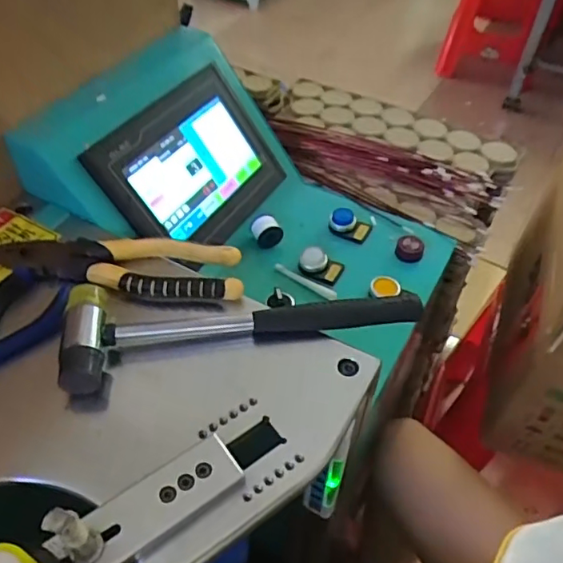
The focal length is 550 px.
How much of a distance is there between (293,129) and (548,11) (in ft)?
6.033

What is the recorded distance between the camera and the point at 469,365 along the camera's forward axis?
1247 millimetres

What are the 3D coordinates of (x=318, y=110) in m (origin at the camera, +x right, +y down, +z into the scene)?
(0.055, -0.252, 0.817)

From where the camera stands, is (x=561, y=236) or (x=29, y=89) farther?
(x=561, y=236)

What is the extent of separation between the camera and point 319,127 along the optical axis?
0.778 metres

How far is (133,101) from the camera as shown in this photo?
53.2cm

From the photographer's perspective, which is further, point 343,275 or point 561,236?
point 561,236

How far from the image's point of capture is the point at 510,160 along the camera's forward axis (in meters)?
0.772

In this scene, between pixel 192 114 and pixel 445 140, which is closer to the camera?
pixel 192 114

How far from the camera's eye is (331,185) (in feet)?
2.282

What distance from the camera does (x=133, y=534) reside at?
307 millimetres

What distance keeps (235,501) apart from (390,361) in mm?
200

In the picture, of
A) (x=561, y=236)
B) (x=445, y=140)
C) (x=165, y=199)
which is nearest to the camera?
(x=165, y=199)

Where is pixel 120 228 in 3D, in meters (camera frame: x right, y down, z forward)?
(-0.146, -0.048, 0.500)

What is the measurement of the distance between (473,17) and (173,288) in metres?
2.432

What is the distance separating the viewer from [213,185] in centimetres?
57.8

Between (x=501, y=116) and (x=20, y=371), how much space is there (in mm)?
2108

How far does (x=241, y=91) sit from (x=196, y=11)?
2.197 meters

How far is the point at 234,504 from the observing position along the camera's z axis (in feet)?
1.093

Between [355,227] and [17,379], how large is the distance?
14.50 inches

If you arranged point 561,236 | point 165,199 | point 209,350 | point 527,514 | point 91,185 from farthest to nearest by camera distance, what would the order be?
point 527,514
point 561,236
point 165,199
point 91,185
point 209,350

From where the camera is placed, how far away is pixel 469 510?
613 mm

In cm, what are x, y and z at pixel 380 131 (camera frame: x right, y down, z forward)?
(14.0, -21.2, 78.4)
